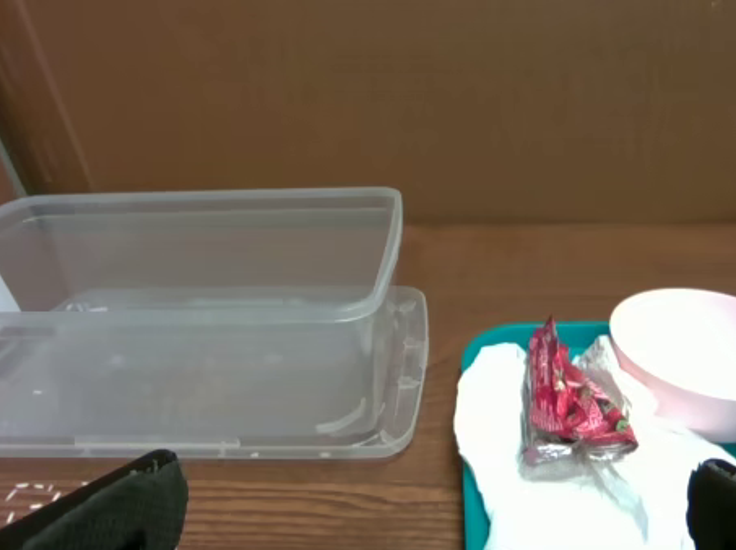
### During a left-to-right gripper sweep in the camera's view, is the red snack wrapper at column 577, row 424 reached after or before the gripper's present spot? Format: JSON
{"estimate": "after"}

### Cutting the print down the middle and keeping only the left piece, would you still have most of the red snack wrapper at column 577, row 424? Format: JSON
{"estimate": "no"}

